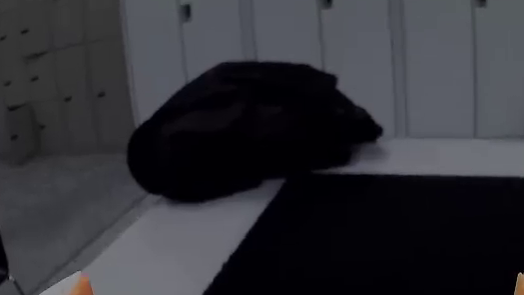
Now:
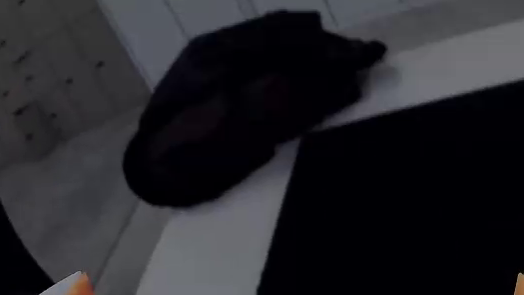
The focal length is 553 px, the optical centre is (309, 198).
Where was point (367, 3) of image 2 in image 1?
hidden
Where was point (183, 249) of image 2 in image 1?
[158, 225]
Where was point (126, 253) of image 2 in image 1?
[69, 273]
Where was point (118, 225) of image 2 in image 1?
[70, 248]
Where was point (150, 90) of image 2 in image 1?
hidden
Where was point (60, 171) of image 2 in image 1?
[30, 184]
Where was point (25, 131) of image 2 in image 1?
[12, 134]
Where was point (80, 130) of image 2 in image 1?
[61, 156]
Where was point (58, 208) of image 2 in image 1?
[18, 214]
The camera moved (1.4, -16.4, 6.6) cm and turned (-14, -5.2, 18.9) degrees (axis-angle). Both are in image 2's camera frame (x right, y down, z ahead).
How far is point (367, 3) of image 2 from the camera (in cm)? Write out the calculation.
In image 1: hidden, so can't triangulate
Estimated depth ≈ 321.7 cm
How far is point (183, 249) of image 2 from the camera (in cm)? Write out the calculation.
In image 1: (158, 225)
Lens distortion: small
With the camera's turn undone = (158, 225) rotated by (14, 5.2, -18.9) degrees = (204, 131)
Disparity in y = 131 - 249 = -118 px
Pixels from centre = 131 - 198 = -67 px
Depth = (focal length · move down - pixels from centre · move ahead) / disparity = (553 · (-16.4) - (-67) · 6.6) / (-118) = (-9069.2 - (-442.2)) / (-118) = -8627 / (-118) = 73.1 cm
